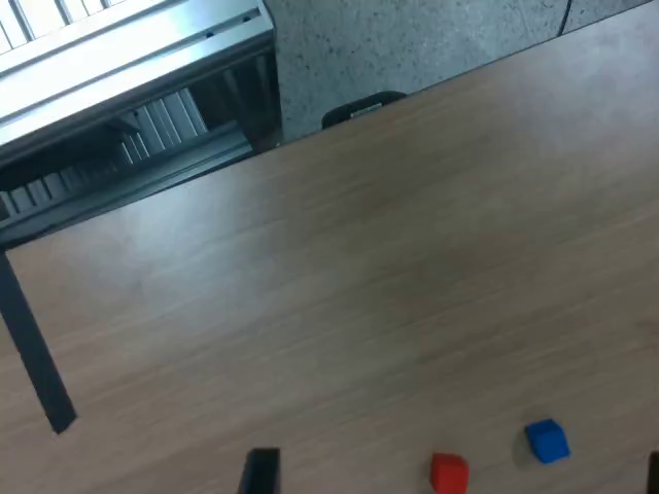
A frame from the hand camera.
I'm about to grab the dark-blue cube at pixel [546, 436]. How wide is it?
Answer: Maybe 3.0 cm.
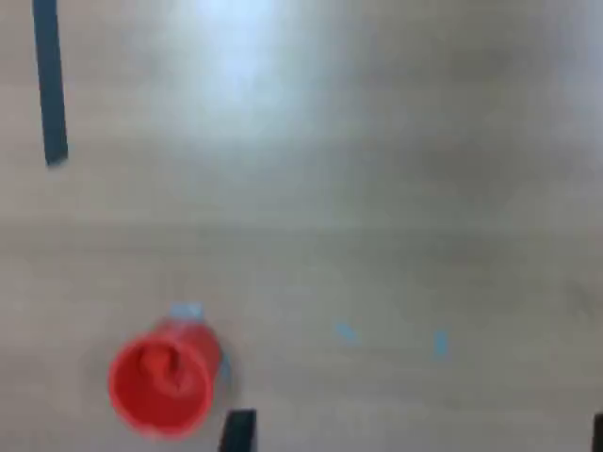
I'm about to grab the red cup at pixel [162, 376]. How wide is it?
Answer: Maybe 9.3 cm.
